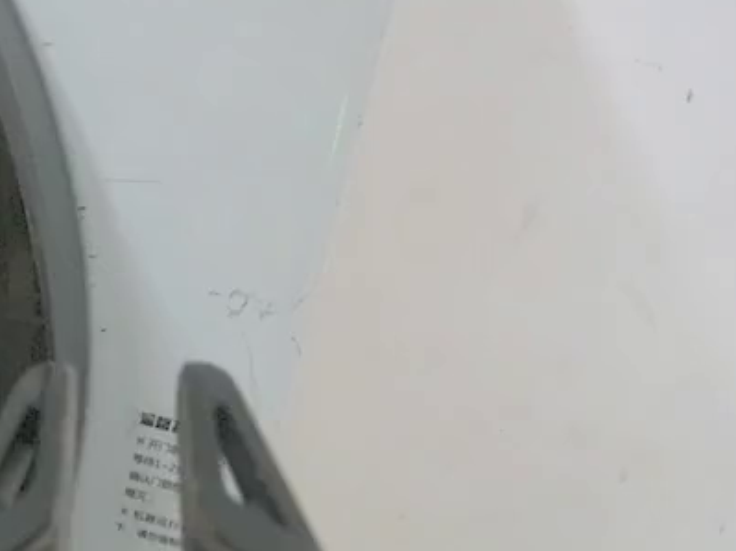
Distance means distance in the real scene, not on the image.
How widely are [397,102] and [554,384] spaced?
0.27 m

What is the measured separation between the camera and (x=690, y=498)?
857 mm

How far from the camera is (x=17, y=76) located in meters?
0.23

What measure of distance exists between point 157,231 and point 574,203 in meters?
0.56

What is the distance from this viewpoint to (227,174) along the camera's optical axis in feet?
0.84

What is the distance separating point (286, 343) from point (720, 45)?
57.0 centimetres

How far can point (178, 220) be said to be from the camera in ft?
0.85

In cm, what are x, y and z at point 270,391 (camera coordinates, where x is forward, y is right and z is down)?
(27.4, -2.9, 3.5)

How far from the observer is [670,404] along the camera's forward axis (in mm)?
830

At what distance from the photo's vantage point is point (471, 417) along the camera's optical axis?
0.82m

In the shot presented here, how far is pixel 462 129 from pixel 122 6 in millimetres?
525

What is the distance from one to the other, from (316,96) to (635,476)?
677 millimetres

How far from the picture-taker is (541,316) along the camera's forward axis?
79.8 cm

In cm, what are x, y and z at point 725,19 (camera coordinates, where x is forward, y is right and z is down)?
(73.5, 24.3, -17.9)

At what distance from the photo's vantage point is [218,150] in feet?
0.83

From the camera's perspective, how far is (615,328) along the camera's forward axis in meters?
0.81

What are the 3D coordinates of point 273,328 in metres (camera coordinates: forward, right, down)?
(0.269, -0.027, 0.016)

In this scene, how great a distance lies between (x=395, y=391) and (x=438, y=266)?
11.5 cm
